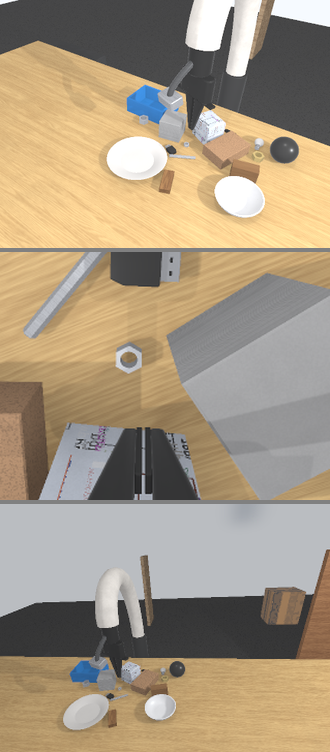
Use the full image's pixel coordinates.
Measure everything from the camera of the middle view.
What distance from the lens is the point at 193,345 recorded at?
129 millimetres

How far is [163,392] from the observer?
174 millimetres

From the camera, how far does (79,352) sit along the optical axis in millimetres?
160

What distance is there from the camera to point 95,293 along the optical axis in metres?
0.148

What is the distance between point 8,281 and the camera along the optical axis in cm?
14.1
